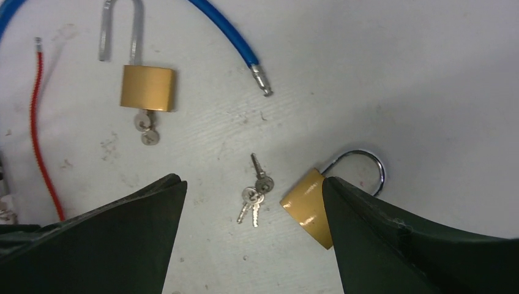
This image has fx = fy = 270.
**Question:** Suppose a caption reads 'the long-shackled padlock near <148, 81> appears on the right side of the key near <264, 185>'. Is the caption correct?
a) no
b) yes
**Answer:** a

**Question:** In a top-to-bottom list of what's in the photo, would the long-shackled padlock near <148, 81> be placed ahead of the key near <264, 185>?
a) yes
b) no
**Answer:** a

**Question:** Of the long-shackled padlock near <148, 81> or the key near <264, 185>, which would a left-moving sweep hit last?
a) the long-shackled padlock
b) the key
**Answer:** a

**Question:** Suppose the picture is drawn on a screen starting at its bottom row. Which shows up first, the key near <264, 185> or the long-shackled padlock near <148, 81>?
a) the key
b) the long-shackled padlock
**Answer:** a

